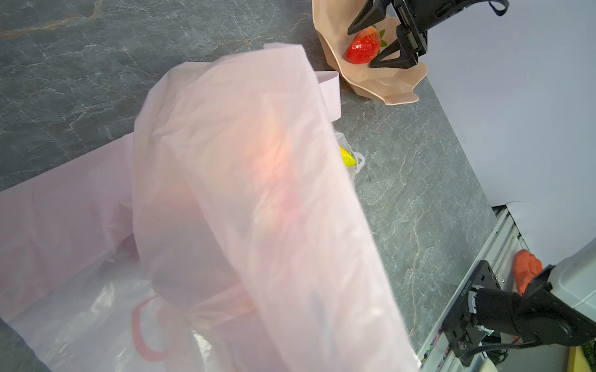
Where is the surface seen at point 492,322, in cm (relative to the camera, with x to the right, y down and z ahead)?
(31.4, 21.5, 34.5)

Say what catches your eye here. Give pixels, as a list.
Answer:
- fruit (274,158)

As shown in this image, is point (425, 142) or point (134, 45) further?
point (425, 142)

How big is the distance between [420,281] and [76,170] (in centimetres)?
46.3

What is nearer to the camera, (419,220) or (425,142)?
(419,220)

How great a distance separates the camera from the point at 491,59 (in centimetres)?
47.4

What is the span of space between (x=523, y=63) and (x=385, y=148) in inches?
14.37

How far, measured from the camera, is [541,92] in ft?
1.45

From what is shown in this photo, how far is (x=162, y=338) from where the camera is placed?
0.19 metres

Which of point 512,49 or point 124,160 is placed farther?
point 512,49

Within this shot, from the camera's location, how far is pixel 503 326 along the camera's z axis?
33.3 cm

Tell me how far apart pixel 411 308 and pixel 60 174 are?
45.0 cm

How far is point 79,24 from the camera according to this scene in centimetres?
22.0

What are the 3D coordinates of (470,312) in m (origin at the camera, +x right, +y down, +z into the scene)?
(0.298, 0.214, 0.370)

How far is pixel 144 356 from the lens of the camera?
17.8 centimetres

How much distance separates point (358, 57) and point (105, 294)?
0.45 meters

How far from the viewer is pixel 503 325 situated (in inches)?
13.12

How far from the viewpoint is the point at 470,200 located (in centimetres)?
48.9
